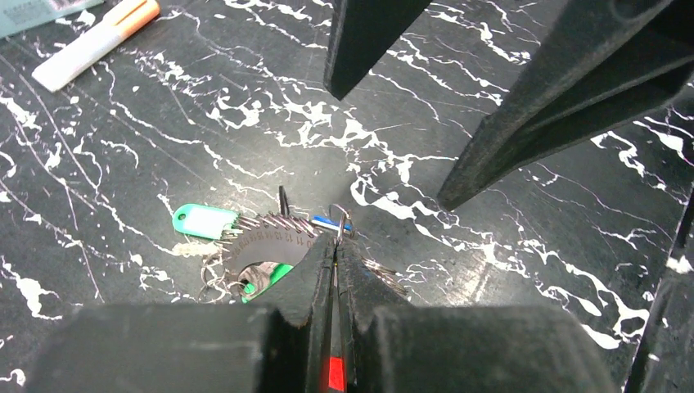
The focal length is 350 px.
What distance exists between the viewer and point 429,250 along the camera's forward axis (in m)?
0.247

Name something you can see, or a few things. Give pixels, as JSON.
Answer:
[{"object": "keyring", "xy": [341, 227]}]

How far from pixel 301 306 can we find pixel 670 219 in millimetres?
314

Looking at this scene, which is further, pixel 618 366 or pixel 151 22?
pixel 151 22

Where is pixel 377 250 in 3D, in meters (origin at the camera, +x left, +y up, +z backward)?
(-0.026, -0.035, -0.246)

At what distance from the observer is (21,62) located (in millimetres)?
300

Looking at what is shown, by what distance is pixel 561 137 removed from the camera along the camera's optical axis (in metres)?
0.119

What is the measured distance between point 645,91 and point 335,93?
0.375ft

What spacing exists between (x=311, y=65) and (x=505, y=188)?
18.8 centimetres

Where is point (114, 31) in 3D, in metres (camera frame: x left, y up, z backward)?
(0.194, 0.144, -0.300)

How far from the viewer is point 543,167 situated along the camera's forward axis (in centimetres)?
27.3

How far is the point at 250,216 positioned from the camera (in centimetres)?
25.3

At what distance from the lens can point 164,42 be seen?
0.312 meters

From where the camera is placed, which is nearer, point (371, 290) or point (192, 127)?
point (371, 290)

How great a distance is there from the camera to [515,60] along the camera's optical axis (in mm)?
312

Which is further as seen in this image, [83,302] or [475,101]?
[475,101]

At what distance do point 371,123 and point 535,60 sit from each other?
200 mm

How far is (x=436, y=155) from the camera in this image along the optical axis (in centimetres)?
27.5
